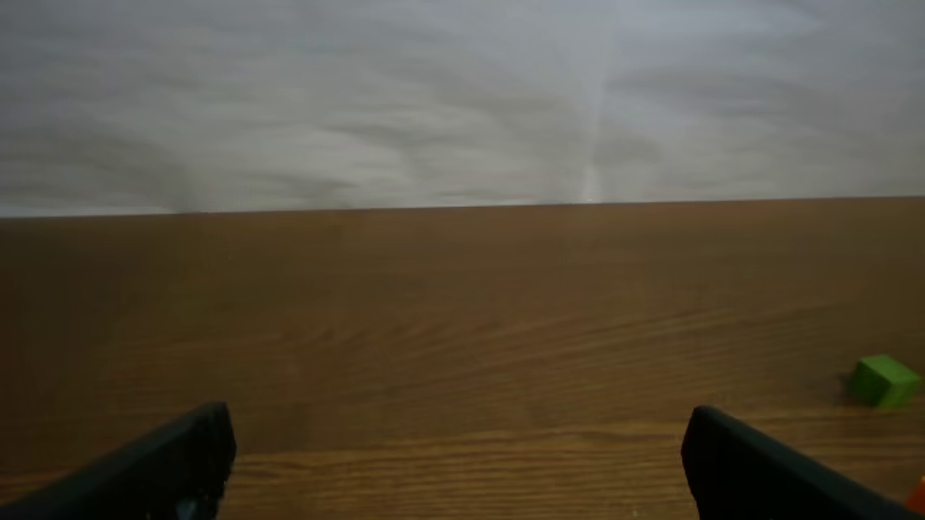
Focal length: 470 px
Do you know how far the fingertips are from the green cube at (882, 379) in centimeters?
39.3
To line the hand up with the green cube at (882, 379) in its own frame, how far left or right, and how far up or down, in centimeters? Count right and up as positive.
(29.6, -15.1)
